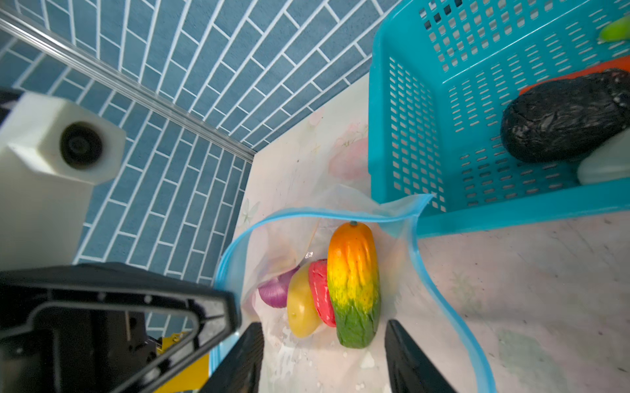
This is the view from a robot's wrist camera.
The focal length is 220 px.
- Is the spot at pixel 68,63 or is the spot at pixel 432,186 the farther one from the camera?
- The spot at pixel 68,63 is deeper.
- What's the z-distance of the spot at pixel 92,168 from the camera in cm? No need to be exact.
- 11cm, roughly.
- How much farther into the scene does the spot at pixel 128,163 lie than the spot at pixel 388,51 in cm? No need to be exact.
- 30cm.
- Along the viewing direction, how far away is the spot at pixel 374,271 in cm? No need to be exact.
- I'd estimate 19cm.
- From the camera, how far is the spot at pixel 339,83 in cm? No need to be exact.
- Roughly 51cm.
